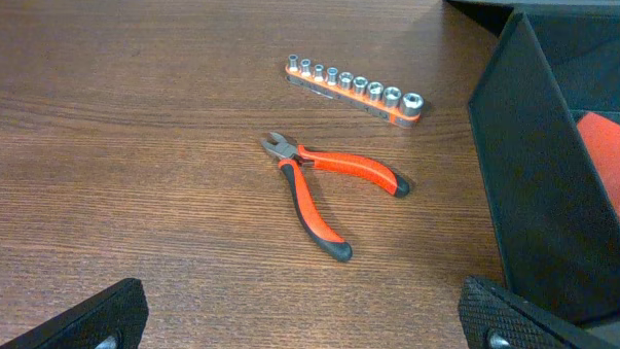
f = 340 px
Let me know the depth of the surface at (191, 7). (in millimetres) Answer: About 364 mm.
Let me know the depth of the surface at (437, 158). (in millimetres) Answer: About 248 mm.
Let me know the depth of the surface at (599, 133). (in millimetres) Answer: About 247 mm.
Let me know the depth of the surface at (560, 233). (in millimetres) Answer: About 155 mm.
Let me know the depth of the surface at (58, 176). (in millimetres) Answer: About 242 mm.
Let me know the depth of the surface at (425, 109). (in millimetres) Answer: About 275 mm.
